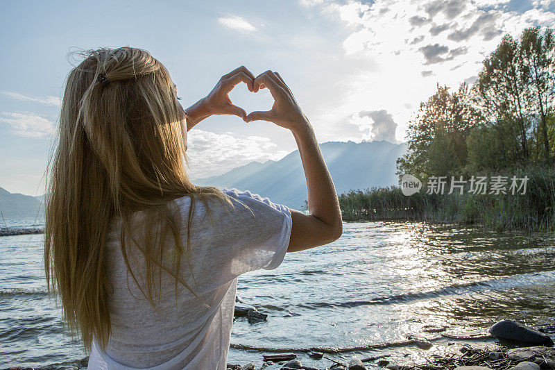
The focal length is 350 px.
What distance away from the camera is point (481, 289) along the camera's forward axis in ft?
16.5

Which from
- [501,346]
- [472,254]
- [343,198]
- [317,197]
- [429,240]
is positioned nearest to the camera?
[317,197]

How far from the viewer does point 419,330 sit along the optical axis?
3523 mm

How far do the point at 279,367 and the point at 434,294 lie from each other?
304 cm

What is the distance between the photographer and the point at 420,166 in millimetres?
39188

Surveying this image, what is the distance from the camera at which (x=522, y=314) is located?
12.9 ft

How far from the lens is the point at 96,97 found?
38.1 inches

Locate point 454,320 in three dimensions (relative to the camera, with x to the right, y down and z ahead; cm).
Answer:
(195, 149, 381)

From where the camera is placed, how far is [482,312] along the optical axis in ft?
13.4

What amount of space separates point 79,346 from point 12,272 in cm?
641

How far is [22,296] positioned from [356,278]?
568 cm

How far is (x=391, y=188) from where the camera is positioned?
24.6m

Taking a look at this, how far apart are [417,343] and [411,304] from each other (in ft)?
4.64

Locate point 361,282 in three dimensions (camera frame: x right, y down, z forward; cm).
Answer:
(141, 163, 577)

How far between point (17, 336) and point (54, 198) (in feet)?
13.0

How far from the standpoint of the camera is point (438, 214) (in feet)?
58.5

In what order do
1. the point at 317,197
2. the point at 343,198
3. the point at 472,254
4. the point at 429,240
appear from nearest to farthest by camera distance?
1. the point at 317,197
2. the point at 472,254
3. the point at 429,240
4. the point at 343,198

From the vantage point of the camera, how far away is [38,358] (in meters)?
3.25

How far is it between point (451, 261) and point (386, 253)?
5.66ft

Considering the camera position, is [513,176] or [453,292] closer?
[453,292]

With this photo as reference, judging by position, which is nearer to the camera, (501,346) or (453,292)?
(501,346)

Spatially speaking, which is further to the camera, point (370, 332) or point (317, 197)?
point (370, 332)

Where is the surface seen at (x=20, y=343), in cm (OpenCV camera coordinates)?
(-273, 168, 367)
